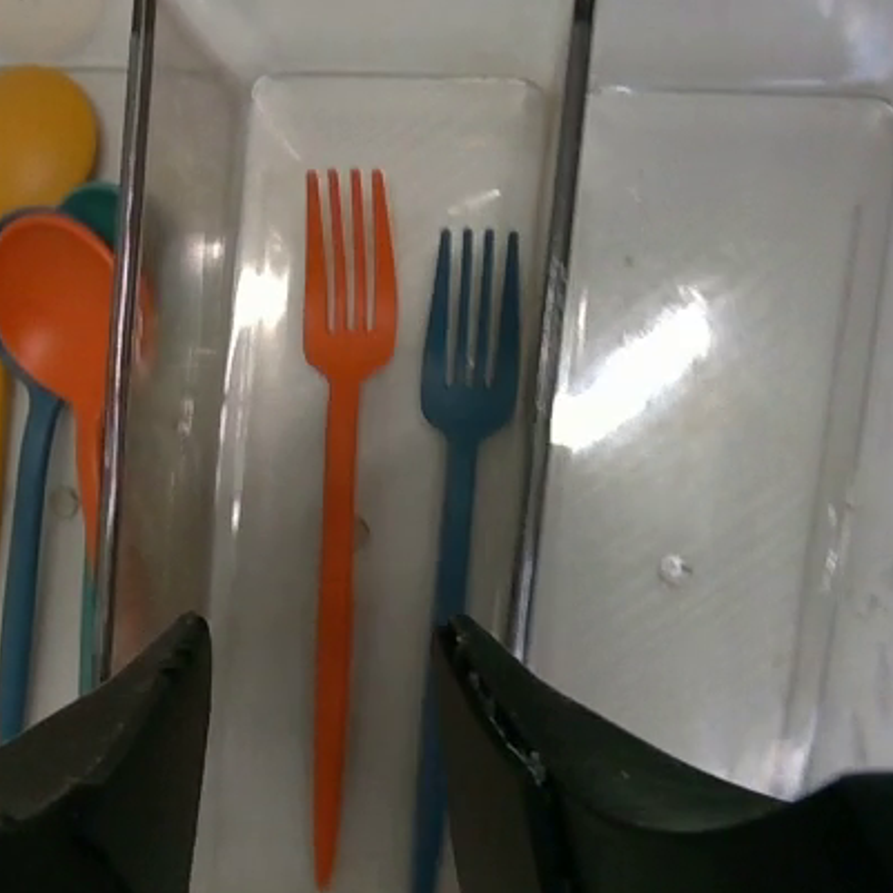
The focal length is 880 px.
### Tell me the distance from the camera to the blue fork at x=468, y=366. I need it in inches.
8.4

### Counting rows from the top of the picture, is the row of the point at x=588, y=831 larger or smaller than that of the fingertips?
Larger.

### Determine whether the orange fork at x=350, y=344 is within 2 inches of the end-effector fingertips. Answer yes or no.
No.

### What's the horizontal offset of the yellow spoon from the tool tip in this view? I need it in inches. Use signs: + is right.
-2.9

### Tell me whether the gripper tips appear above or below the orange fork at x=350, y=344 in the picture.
Below.

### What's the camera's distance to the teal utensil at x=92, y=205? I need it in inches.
7.9

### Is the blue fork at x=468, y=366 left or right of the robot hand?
right

